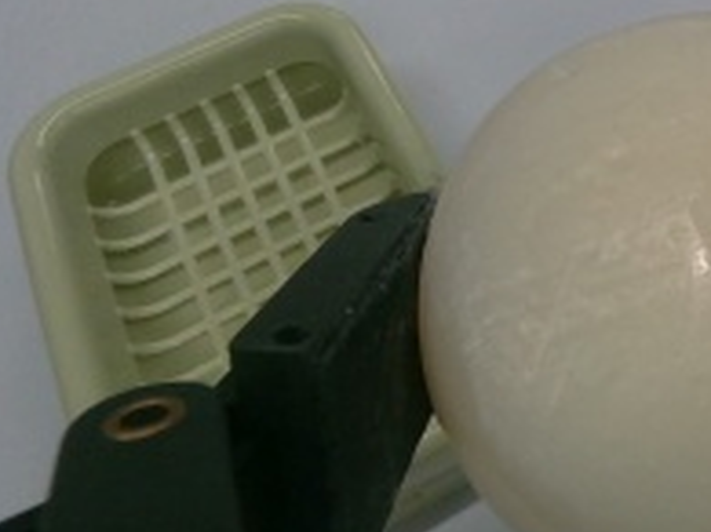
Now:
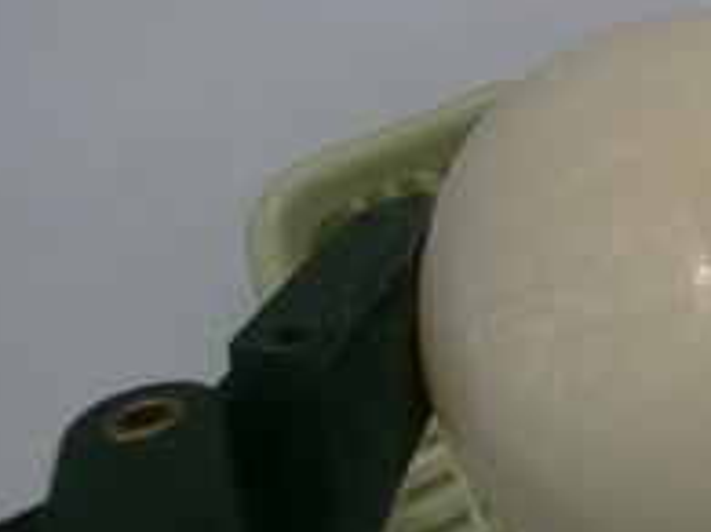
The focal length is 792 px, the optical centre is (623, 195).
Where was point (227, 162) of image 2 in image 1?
[24, 116]
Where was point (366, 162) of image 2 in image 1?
[138, 92]
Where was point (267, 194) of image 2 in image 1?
[33, 128]
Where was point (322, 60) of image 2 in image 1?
[125, 12]
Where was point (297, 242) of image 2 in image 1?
[68, 174]
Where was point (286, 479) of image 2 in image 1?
on the gripper
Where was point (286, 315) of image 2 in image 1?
on the gripper
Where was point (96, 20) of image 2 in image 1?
out of view
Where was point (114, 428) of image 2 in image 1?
on the gripper
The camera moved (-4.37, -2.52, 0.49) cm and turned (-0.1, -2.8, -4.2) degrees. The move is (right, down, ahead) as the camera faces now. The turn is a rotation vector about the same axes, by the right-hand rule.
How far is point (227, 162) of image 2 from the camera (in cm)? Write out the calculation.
Same point in image 1: (24, 116)
Lens distortion: too large to triangulate
Depth by eye ≈ 22.5 cm
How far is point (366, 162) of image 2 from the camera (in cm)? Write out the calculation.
Same point in image 1: (138, 92)
Lens distortion: small
Without the rotation = (138, 92) rotated by (0.1, 2.8, 4.2) degrees = (198, 61)
Shift in x = 198 − 366 = -168 px
Pixels from centre = 198 − 623 = -425 px
Depth = (focal length × move right − pixels from centre × move ahead) / shift = (792 × (-4.37) − (-425) × 0.49) / (-168) = (-3461.04 − (-208.25)) / (-168) = -3252.79 / (-168) = 19.4 cm
